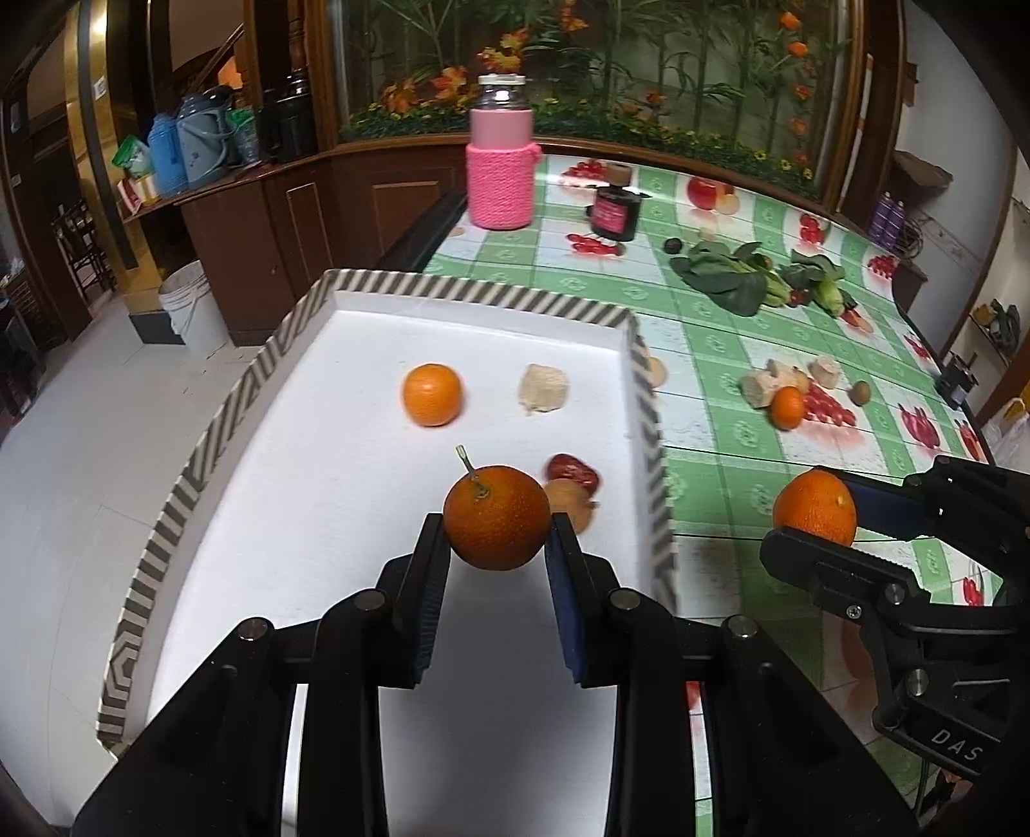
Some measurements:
the orange @ (x=430, y=393) width (real) (metres):
0.032
the orange @ (x=430, y=393)–the white tray @ (x=323, y=487) distance (metres):
0.074
